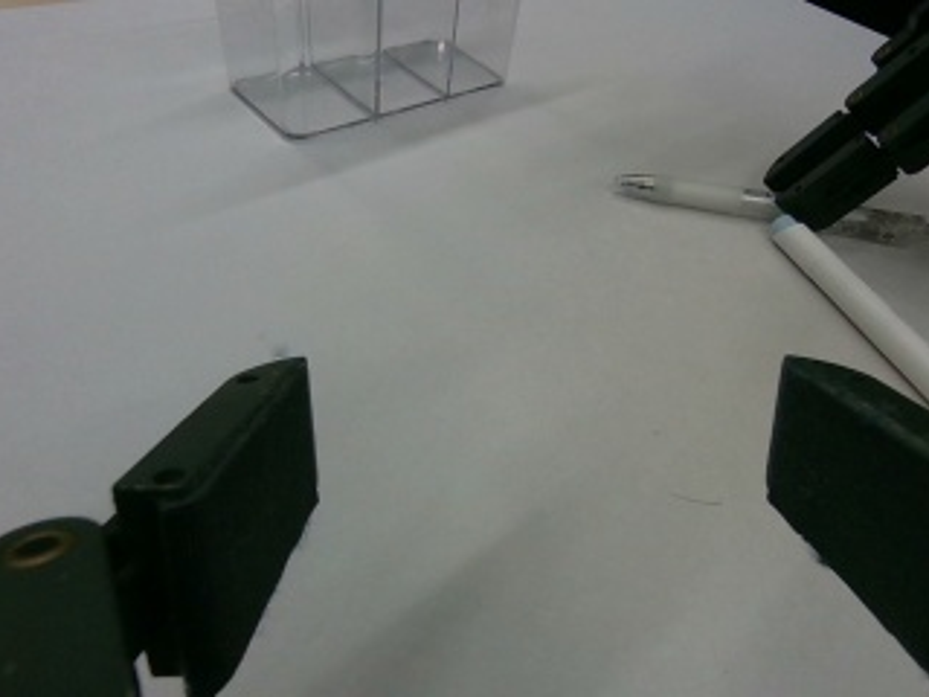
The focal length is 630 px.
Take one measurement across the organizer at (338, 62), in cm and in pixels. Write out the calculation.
Actual span ~ 13.2 cm
Opposite edges: (230, 69), (506, 69)
Span in pixels = 506 - 230 = 276 px
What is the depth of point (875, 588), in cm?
7.9
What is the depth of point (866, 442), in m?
0.079
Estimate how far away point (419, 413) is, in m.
0.180
